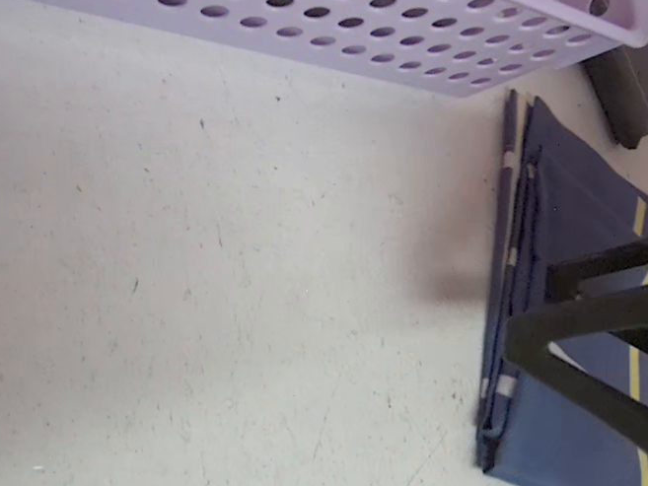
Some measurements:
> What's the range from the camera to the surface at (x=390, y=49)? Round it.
Its depth is about 0.25 m.
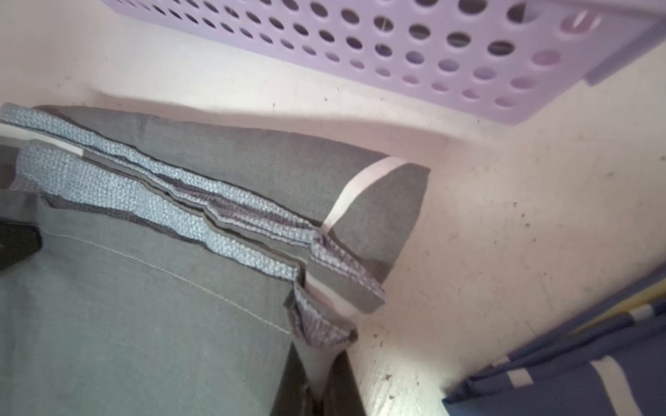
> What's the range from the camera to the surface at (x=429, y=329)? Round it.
Its depth is about 0.14 m.
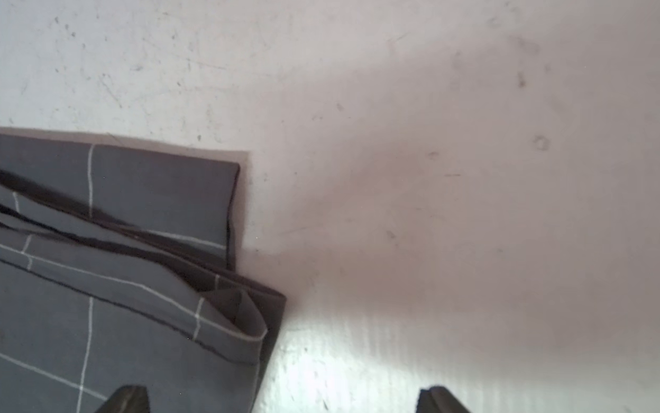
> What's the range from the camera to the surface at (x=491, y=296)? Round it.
Its depth is about 0.14 m.
